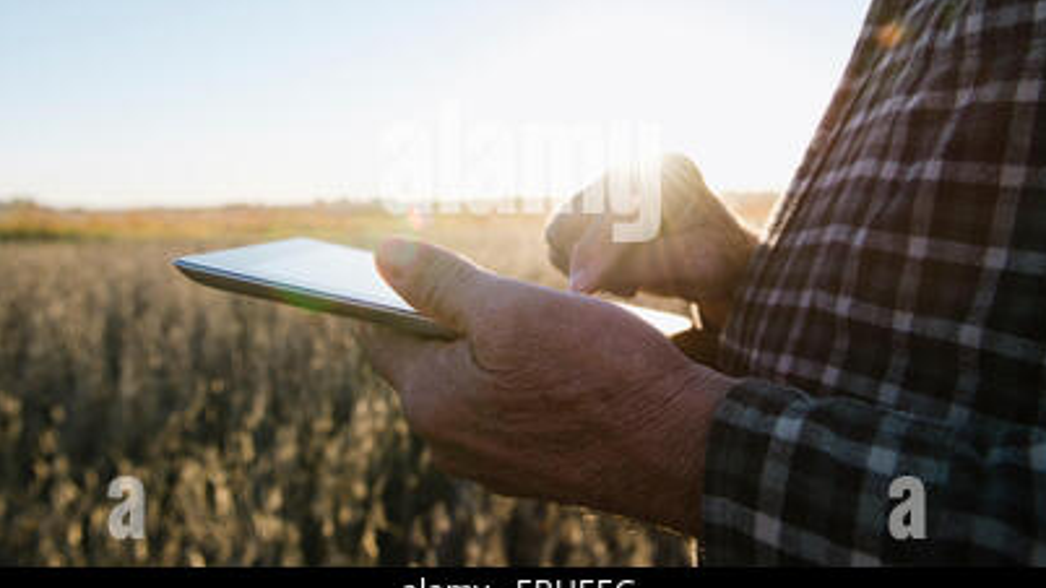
In this image, the depth of the digital tablet is roughly 34cm.
In this image, the depth of pixel (1039, 295) is roughly 24cm.
In this image, the depth of pixel (667, 261) is roughly 42cm.
